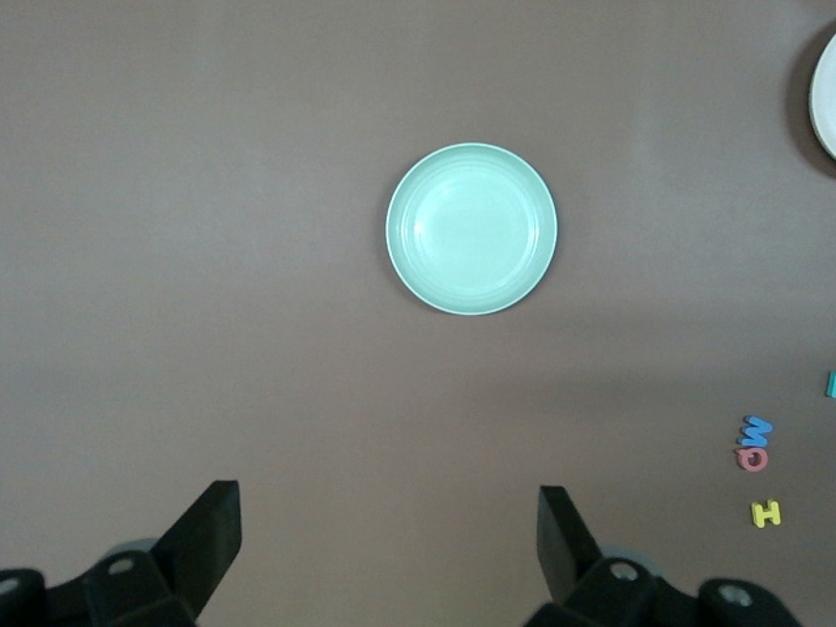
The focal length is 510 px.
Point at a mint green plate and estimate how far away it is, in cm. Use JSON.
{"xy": [473, 227], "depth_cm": 61.2}
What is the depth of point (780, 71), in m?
0.590
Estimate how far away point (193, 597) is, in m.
0.129
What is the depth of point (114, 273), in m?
0.629
